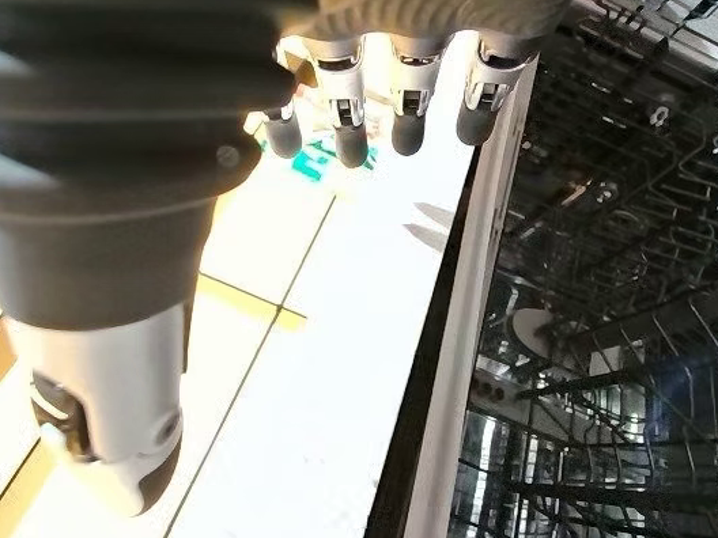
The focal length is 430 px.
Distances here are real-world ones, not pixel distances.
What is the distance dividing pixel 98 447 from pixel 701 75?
580 millimetres

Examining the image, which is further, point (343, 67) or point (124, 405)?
point (343, 67)

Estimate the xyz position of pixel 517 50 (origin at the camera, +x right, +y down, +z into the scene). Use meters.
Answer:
(0.042, -0.058, 0.115)

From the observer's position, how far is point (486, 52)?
0.122 meters

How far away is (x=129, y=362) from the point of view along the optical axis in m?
0.064

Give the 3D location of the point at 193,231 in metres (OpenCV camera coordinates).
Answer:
(-0.024, -0.005, 0.061)

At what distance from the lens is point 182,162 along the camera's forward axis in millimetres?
53

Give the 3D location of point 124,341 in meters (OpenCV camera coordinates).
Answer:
(-0.034, 0.011, 0.062)

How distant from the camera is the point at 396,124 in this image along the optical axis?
0.581 ft

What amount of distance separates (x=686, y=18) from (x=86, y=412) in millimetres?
555

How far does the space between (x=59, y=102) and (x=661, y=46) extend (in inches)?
21.86

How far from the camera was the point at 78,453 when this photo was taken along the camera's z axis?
2.70 inches

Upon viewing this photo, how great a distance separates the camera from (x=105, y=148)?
4.7cm

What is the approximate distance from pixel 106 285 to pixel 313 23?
5.1 cm

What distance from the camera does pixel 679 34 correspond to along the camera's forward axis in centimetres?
42.4

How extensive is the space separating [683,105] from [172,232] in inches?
22.09

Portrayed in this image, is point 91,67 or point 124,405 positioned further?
point 124,405

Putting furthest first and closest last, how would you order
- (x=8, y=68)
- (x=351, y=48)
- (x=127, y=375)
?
(x=351, y=48) > (x=127, y=375) > (x=8, y=68)

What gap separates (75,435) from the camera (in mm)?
67

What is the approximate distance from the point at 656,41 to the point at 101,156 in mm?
548

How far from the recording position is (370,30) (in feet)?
0.268

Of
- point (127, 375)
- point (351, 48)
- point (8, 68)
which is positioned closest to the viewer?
point (8, 68)

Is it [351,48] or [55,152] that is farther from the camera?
[351,48]
